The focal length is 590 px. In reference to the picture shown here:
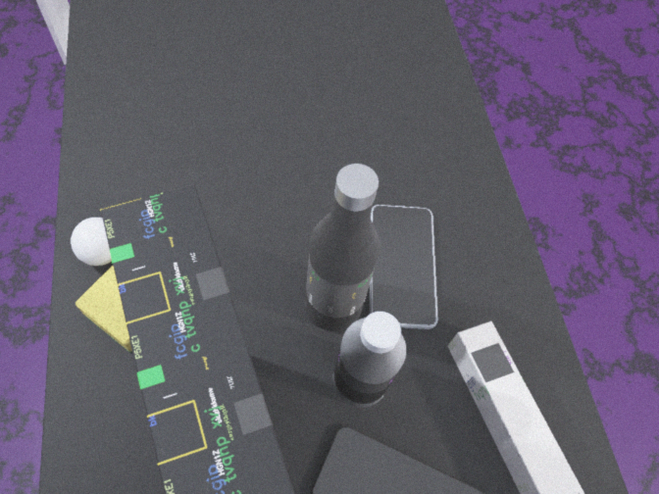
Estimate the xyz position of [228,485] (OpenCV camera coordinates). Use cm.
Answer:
(-4.5, 10.6, 26.0)

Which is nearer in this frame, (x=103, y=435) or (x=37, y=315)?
(x=103, y=435)

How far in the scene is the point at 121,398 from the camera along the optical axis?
56.5 centimetres

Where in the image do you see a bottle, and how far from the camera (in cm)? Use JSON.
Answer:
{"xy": [369, 359], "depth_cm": 47.9}

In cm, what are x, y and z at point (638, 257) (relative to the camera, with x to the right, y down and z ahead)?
(80.8, 2.7, 159.9)

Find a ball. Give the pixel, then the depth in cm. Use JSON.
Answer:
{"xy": [91, 242], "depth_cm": 58.9}

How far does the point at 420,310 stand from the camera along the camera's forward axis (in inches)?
24.52

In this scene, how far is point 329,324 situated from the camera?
1.960 feet

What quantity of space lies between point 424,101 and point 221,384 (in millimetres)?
579

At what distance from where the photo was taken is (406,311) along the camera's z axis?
0.621m

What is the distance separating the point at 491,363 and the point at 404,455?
4.68 inches

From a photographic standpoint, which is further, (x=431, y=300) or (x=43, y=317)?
(x=43, y=317)

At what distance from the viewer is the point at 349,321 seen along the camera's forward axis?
600 millimetres

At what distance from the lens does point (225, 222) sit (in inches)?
26.19

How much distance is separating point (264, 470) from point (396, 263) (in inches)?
15.95

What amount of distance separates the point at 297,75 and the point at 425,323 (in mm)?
373

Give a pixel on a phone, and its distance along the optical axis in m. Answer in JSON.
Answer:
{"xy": [405, 266], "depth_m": 0.646}

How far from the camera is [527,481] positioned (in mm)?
531

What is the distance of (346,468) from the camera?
54.3cm

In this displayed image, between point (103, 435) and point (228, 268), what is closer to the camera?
point (103, 435)
